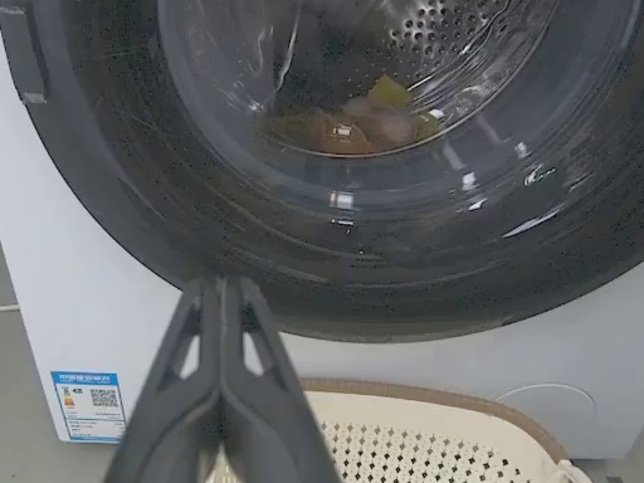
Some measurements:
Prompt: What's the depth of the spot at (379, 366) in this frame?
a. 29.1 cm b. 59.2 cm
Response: b

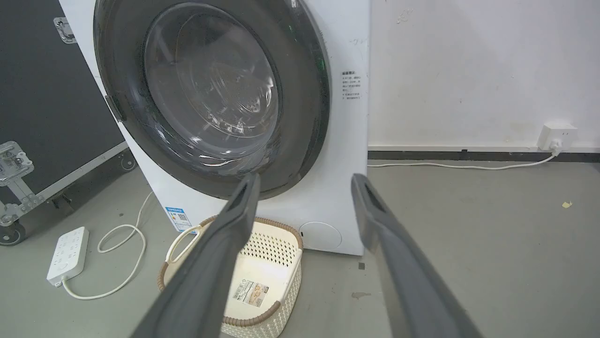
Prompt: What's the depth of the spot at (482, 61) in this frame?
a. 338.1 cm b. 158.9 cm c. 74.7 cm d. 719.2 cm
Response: c

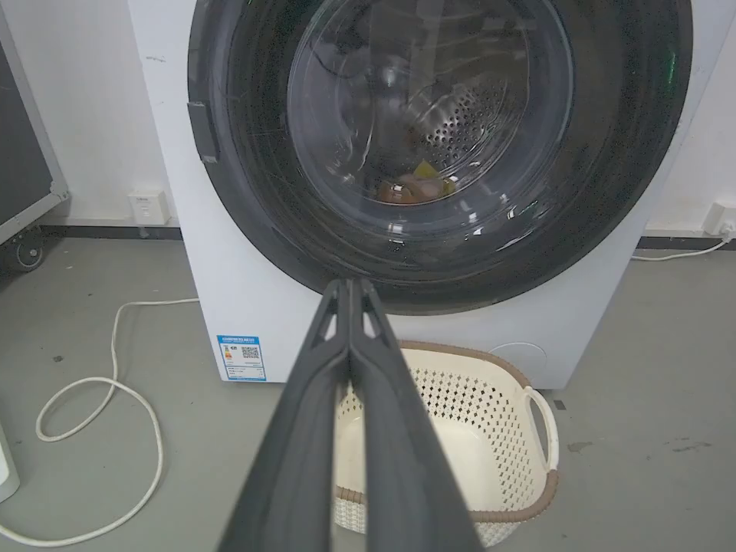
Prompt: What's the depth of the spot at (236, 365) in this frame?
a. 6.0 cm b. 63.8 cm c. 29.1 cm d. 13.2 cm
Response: b

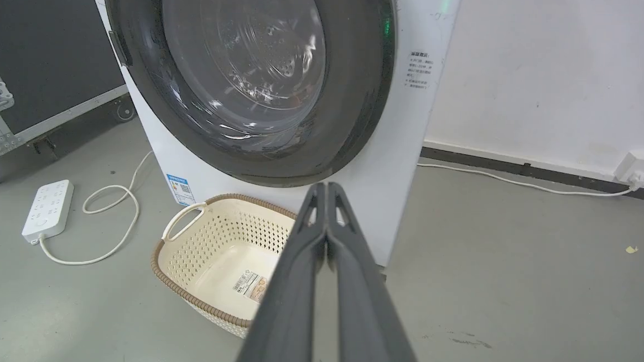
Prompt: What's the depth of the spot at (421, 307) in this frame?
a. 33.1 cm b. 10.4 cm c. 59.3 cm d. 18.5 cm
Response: c

